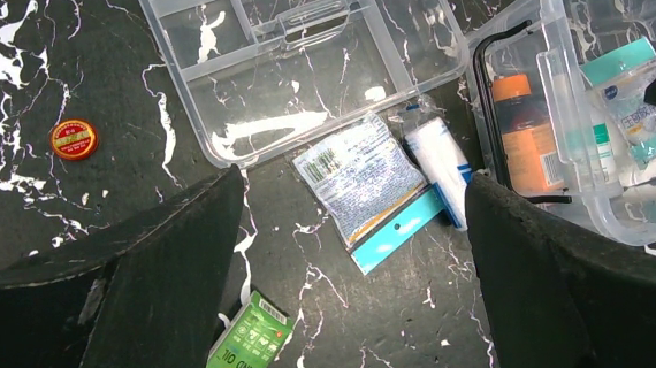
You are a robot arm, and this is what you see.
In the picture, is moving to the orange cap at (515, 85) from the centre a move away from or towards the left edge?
Away from.
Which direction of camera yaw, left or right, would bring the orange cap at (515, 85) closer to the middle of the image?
Right.
